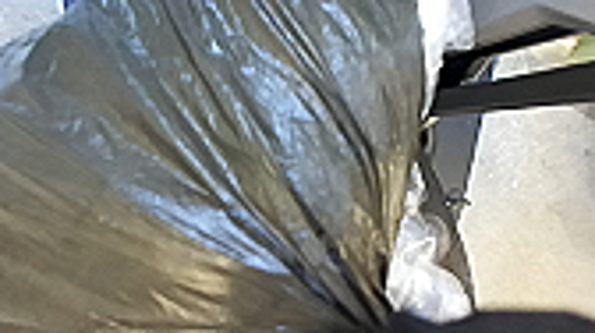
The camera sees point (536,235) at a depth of 111.1 centimeters.
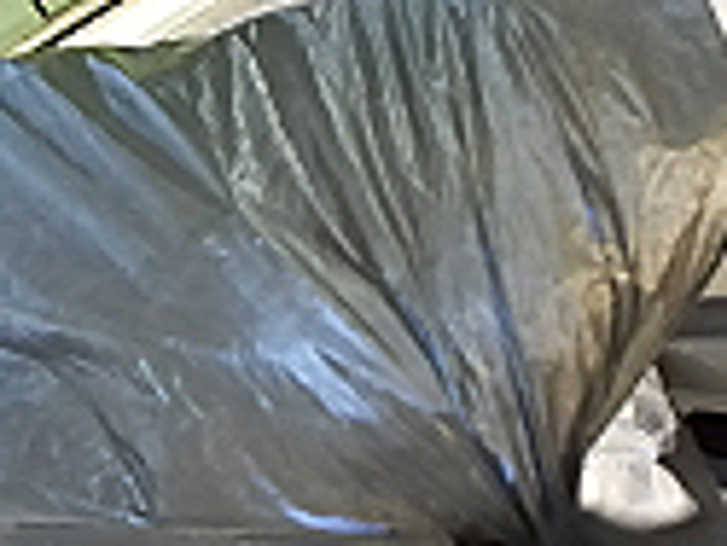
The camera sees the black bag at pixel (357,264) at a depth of 13.1 centimeters.
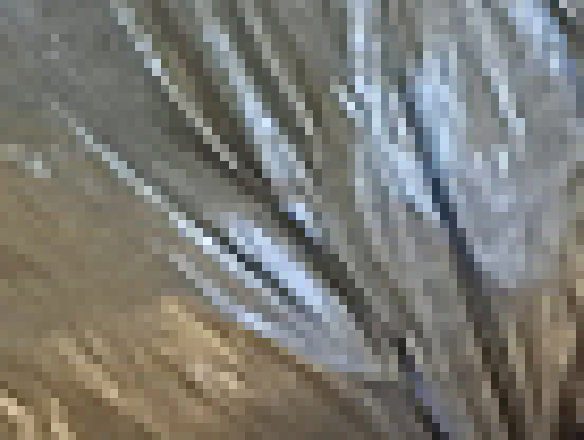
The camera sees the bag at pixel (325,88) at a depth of 12.3 centimeters.
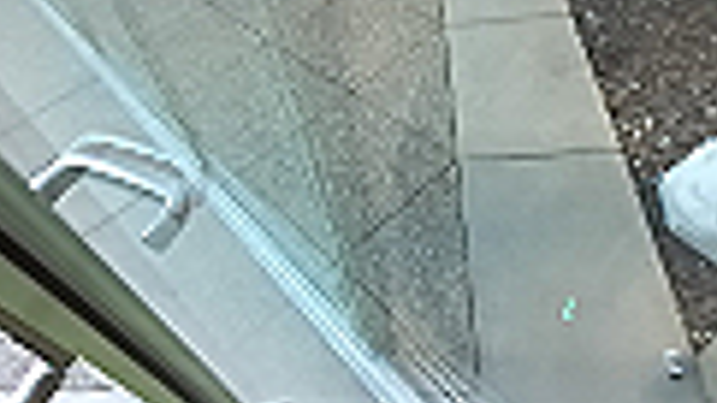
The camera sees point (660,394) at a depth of 110.4 centimeters.
